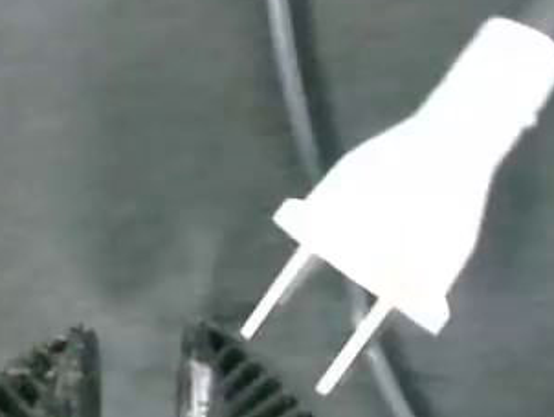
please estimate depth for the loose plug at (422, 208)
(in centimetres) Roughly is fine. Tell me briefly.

12 cm or so.

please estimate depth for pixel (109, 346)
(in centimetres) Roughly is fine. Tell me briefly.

13 cm or so.

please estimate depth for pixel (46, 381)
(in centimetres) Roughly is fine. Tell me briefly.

10 cm or so.

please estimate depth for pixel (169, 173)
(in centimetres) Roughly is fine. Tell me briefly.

12 cm or so.

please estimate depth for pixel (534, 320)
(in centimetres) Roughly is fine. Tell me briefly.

13 cm or so.

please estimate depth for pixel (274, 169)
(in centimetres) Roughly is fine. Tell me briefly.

12 cm or so.

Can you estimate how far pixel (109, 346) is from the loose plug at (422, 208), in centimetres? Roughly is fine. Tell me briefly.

About 5 cm apart.

